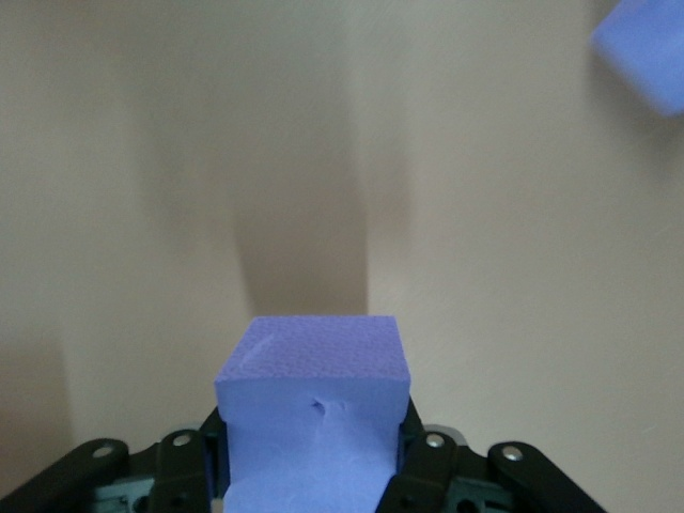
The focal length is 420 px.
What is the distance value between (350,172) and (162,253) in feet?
0.38

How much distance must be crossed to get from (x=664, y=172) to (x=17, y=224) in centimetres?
35.8

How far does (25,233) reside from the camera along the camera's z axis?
23.1 cm

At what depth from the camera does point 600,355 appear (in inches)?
9.46

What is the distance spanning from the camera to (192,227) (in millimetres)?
230

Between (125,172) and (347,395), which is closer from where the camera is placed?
(347,395)

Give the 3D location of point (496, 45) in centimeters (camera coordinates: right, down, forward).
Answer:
(7.8, -11.1, 21.2)

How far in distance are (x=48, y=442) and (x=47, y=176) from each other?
16.2 cm

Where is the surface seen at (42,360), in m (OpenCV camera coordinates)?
(-0.180, 0.059, 0.244)

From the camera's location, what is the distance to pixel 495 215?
0.744 feet

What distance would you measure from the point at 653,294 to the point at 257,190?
0.759ft

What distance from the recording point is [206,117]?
0.720ft

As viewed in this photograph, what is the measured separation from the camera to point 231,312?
23.8 cm

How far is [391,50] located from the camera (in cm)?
21.3

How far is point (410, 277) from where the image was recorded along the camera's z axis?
233 mm

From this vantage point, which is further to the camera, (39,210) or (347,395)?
(39,210)

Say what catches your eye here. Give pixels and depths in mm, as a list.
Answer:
- purple cube [315, 410]: 124 mm
